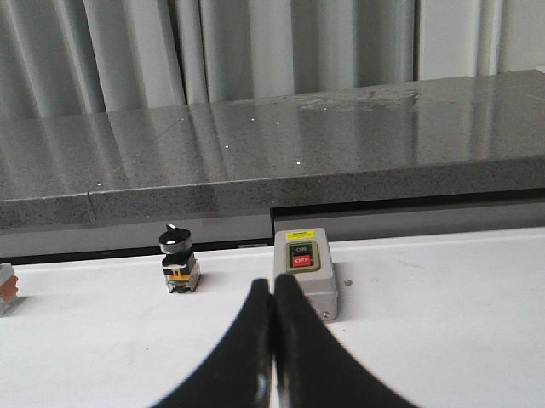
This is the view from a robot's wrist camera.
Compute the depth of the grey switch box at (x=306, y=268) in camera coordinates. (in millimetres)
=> Looks like 392 mm.
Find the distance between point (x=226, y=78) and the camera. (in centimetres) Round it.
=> It's about 109 cm away.
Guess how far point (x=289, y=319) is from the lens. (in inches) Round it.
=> 3 in, roughly.
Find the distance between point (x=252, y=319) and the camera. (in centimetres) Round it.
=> Estimated at 9 cm.
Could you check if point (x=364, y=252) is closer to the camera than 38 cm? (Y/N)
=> N
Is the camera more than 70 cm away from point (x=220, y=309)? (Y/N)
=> N
